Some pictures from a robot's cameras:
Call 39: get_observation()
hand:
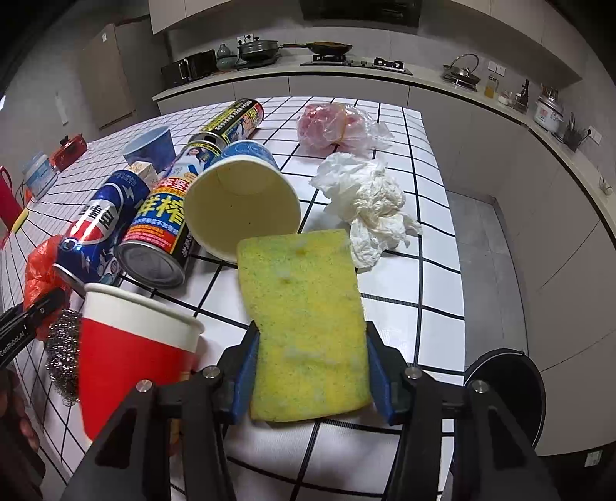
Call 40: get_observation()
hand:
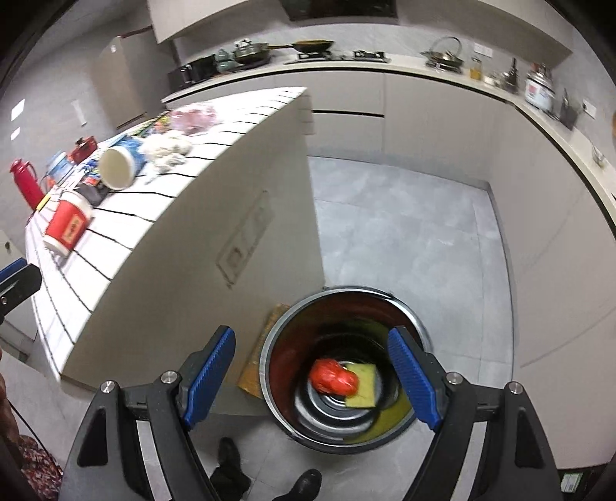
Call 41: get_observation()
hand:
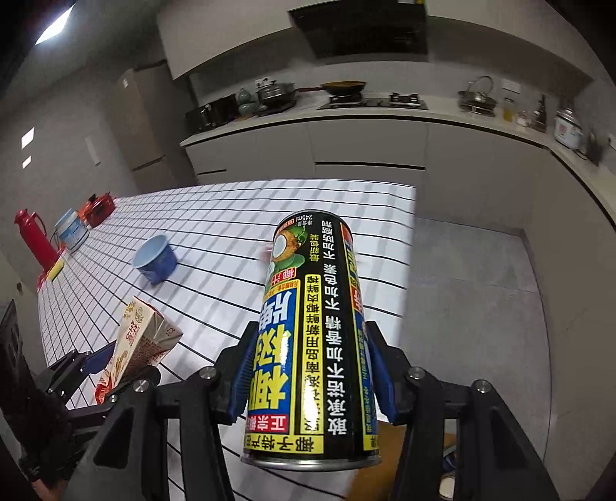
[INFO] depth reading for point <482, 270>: 1198 millimetres
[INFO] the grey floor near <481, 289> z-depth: 1121 millimetres
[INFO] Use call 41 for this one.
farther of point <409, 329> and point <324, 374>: point <409, 329>
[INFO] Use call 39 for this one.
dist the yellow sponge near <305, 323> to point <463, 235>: 1560 millimetres
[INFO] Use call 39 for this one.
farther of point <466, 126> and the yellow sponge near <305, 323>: point <466, 126>
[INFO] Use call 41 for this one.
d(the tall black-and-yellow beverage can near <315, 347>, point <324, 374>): 11 millimetres
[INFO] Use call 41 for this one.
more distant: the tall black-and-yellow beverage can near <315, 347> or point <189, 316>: point <189, 316>
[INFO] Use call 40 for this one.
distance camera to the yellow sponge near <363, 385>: 442 millimetres
